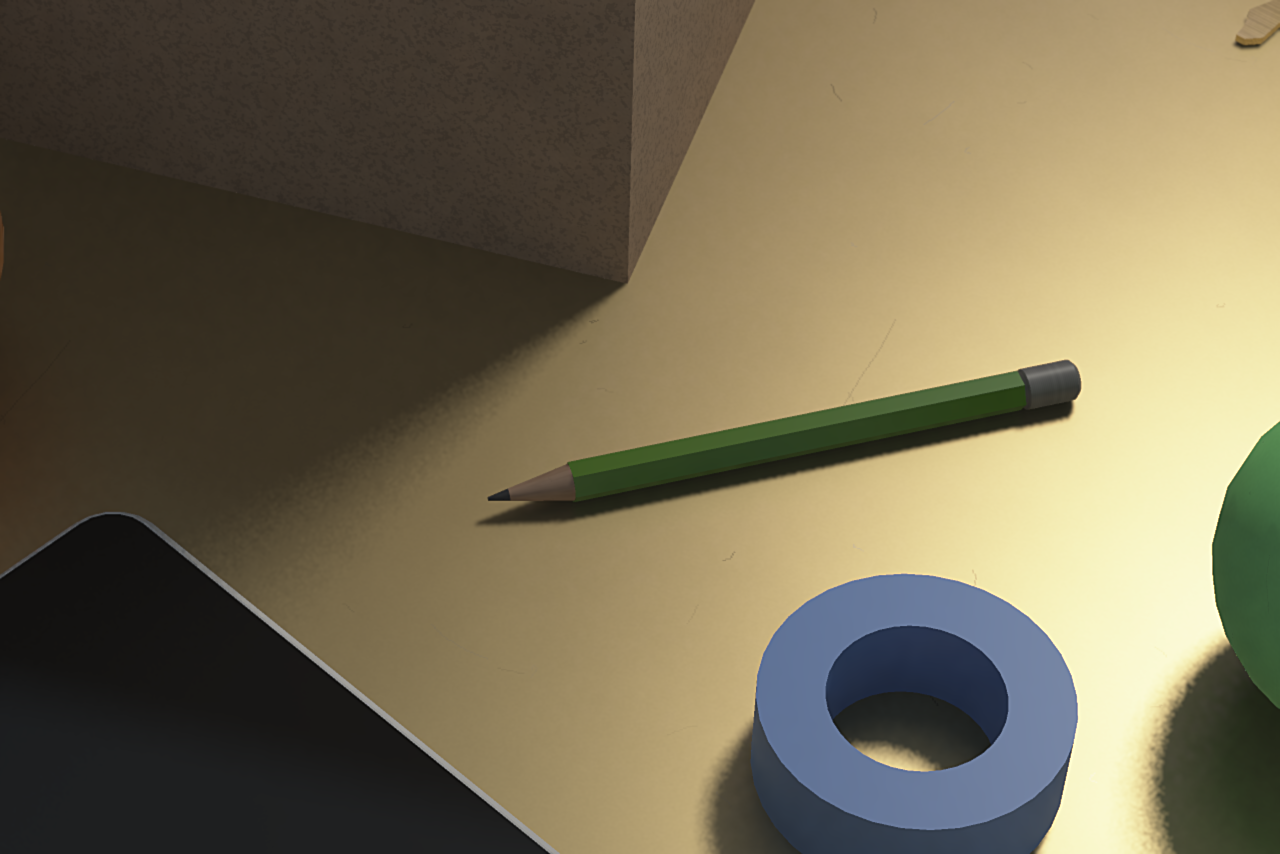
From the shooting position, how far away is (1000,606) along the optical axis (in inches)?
20.79

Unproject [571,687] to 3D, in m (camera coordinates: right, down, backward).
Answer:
(-0.012, 0.047, -0.537)

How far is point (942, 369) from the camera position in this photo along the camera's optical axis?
0.595 meters

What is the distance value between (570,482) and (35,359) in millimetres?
114

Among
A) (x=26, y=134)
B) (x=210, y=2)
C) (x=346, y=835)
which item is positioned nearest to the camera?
(x=346, y=835)

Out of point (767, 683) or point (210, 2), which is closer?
point (767, 683)

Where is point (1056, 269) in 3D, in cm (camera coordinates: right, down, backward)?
(8.7, -3.3, -61.5)

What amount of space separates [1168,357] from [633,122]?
0.392 ft

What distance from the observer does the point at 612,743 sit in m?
0.529

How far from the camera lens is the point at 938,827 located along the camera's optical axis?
49.5 centimetres

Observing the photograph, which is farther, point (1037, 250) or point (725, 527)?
point (1037, 250)

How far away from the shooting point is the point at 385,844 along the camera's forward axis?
1.650 feet

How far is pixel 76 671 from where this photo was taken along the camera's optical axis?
527 mm

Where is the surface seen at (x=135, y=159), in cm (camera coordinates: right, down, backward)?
(-10.7, -5.7, -62.8)

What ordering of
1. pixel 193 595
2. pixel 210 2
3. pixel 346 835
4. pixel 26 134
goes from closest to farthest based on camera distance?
1. pixel 346 835
2. pixel 193 595
3. pixel 210 2
4. pixel 26 134

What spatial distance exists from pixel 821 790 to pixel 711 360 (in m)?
0.122

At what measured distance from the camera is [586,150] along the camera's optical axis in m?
0.586

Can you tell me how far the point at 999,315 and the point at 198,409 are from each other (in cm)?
16.4

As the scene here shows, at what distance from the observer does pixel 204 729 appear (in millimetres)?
519

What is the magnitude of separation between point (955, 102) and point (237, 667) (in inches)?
8.65

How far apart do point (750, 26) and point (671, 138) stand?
0.198 feet

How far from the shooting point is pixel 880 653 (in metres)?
0.529
